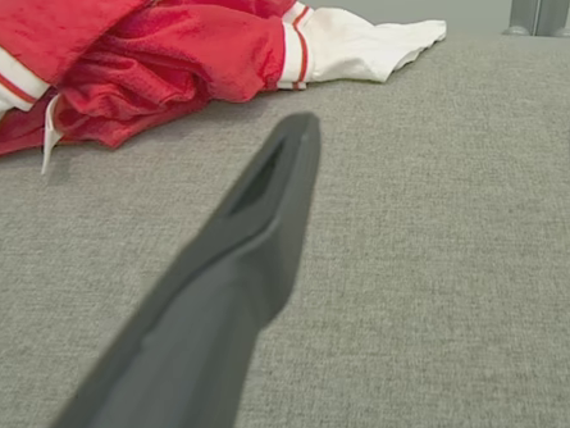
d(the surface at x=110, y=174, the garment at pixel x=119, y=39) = 6.7 cm
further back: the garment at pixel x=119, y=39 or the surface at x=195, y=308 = the garment at pixel x=119, y=39
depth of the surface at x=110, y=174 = 32.9 cm
